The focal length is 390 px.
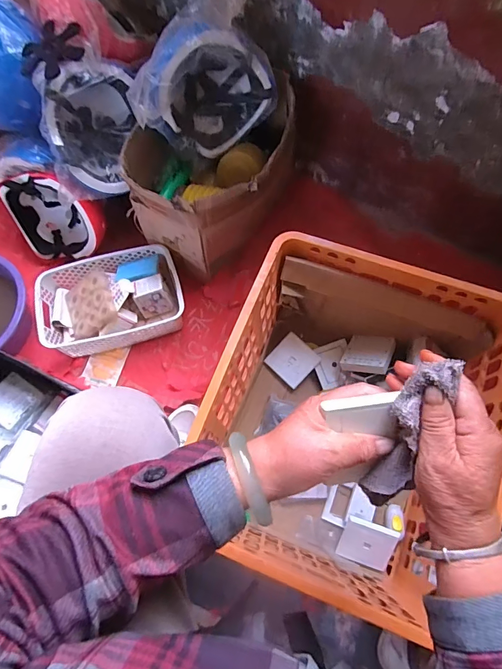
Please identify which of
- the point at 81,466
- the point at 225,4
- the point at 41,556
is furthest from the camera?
the point at 225,4

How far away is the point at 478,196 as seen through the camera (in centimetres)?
84.8

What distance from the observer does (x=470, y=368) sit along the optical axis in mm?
682

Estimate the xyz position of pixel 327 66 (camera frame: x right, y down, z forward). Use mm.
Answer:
(146, -513, 752)

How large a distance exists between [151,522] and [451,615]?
0.212 metres

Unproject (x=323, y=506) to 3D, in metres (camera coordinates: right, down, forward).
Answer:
(0.135, 0.320, 0.731)

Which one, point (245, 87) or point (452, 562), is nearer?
point (452, 562)

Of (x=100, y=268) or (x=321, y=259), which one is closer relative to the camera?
(x=321, y=259)

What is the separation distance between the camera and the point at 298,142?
3.113ft

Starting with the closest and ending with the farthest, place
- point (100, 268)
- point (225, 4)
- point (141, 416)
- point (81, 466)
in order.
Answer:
1. point (81, 466)
2. point (141, 416)
3. point (225, 4)
4. point (100, 268)

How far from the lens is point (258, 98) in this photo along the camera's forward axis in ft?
2.573

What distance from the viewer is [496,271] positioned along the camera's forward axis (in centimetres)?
91.4

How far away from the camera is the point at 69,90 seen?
718 millimetres

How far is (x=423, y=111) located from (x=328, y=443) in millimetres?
713

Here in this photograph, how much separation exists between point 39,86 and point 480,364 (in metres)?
0.896

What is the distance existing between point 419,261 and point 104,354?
0.787m

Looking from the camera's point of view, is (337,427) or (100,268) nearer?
(337,427)

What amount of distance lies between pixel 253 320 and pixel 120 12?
787 millimetres

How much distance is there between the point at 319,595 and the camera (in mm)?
450

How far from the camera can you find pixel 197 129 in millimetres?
798

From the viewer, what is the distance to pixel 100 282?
0.844 metres

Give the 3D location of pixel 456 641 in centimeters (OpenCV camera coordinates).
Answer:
(13.4, 20.0, 25.6)

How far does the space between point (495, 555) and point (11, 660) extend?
0.307 metres
